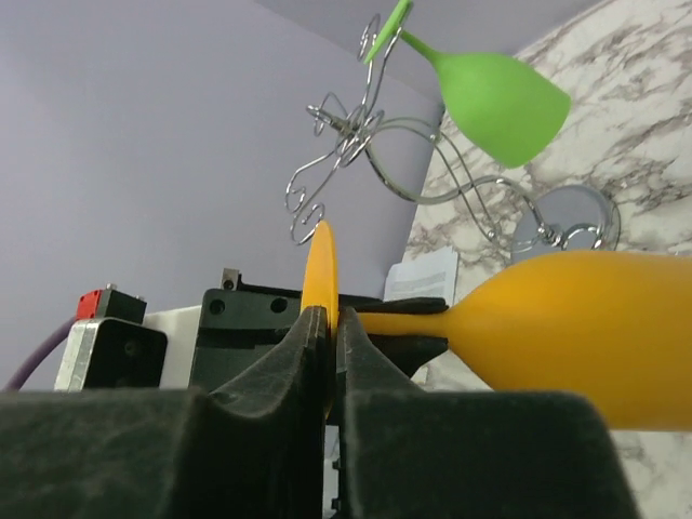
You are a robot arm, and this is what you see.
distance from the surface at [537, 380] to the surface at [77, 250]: 76.3 centimeters
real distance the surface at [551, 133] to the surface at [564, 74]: 37.6 centimeters
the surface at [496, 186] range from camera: 70.1 centimeters
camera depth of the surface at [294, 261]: 85.5 centimeters
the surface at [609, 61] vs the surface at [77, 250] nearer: the surface at [609, 61]
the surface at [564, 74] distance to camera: 64.6 centimeters
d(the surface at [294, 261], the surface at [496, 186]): 40.5 centimeters
